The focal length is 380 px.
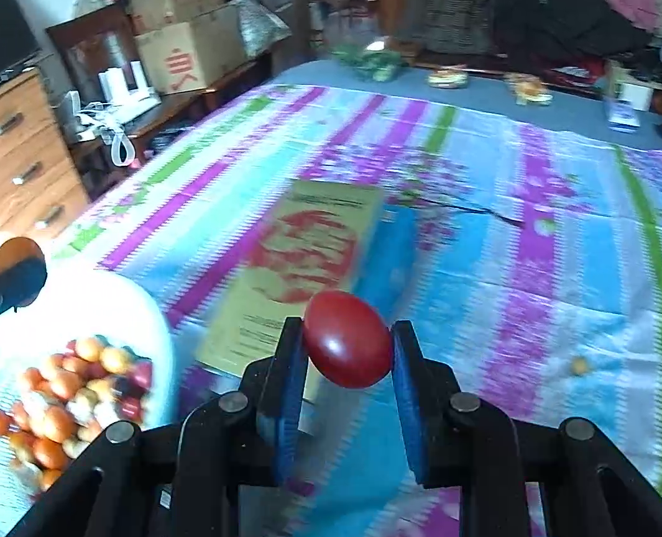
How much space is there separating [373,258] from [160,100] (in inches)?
58.75

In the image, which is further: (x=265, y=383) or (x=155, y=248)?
(x=155, y=248)

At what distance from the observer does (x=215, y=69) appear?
1496 mm

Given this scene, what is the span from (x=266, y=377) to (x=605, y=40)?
159.5 cm

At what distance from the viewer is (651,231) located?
1.646 ft

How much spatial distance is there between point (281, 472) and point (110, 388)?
1.173 feet

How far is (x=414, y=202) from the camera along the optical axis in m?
0.616

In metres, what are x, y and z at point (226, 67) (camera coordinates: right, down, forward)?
(-0.503, -0.929, 1.565)

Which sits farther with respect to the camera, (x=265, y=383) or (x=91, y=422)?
(x=91, y=422)

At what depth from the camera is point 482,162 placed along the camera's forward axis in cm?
69.1

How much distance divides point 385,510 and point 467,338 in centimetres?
22.0

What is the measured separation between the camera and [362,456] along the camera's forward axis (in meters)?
0.341

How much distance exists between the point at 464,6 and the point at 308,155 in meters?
1.377

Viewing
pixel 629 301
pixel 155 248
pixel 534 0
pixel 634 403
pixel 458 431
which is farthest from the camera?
pixel 534 0

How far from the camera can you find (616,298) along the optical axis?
430 mm

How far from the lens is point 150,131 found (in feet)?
4.193

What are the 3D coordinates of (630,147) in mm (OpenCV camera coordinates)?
(759, -289, 709)

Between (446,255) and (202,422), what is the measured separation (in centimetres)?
49.6

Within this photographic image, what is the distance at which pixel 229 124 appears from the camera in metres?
0.891

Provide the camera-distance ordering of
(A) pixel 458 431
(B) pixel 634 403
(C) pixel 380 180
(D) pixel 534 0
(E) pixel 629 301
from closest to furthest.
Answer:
(A) pixel 458 431, (B) pixel 634 403, (E) pixel 629 301, (C) pixel 380 180, (D) pixel 534 0

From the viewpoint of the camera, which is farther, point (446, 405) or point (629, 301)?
point (629, 301)

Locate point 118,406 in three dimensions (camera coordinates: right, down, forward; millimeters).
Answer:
(-214, 144, 325)

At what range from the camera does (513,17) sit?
1.158 meters
